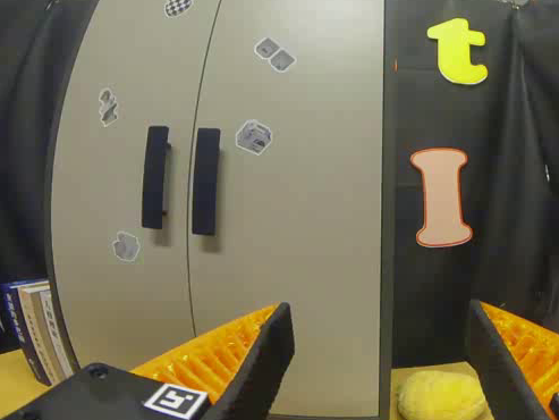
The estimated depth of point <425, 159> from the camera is 999mm.
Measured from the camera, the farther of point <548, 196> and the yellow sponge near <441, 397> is point <548, 196>.
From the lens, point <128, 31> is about 494mm away.
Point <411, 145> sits 1009mm from the camera.
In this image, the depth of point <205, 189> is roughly 446mm.
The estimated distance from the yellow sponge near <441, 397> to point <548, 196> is 717mm.
